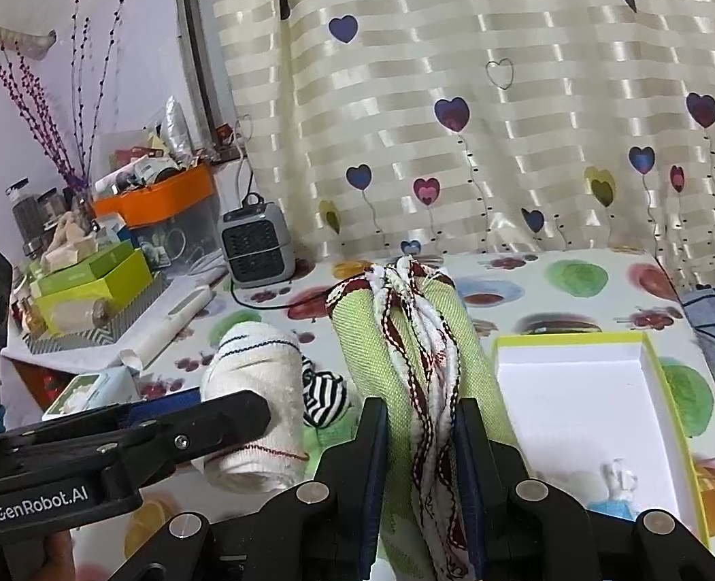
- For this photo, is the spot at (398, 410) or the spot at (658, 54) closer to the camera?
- The spot at (398, 410)
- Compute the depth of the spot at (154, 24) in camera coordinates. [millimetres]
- 780 mm
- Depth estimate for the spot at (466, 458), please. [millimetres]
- 87 mm
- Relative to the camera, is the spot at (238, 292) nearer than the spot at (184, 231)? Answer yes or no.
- Yes
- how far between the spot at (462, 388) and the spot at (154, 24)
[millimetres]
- 1090 mm
